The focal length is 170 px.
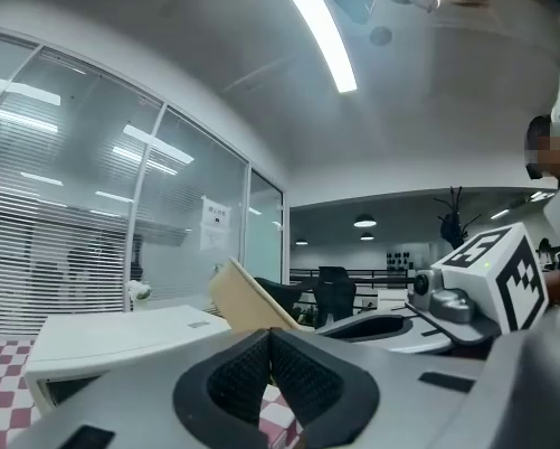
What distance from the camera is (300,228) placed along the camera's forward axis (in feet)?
19.137

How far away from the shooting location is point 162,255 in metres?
0.942

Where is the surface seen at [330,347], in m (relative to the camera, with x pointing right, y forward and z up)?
(0.027, 0.071, -0.061)

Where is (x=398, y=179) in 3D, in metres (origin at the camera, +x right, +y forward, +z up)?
(1.542, 1.972, 0.601)

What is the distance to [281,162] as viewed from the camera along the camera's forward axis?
2.641 metres

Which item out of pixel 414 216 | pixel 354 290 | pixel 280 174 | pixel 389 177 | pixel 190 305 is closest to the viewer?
pixel 190 305

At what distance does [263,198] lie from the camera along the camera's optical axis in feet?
7.159

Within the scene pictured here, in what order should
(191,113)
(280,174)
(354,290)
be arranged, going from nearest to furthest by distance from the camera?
(191,113)
(354,290)
(280,174)

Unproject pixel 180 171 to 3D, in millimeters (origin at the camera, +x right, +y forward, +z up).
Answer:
(-744, 1136, 414)

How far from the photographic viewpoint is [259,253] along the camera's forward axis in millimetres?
1993

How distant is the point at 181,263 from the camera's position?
3.483 feet

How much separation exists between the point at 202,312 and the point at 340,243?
6.160m

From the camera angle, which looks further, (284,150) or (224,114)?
(284,150)

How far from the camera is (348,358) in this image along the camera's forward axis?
0.060m

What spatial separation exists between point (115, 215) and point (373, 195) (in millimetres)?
2596

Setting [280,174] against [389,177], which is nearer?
[389,177]

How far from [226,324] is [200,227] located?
3.478 ft

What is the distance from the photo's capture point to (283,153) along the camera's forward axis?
273.6 cm

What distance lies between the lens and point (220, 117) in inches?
61.40

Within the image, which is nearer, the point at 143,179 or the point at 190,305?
the point at 143,179

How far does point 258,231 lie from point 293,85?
188.0 cm

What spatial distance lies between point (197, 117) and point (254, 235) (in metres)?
1.346

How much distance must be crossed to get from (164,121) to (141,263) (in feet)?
3.472
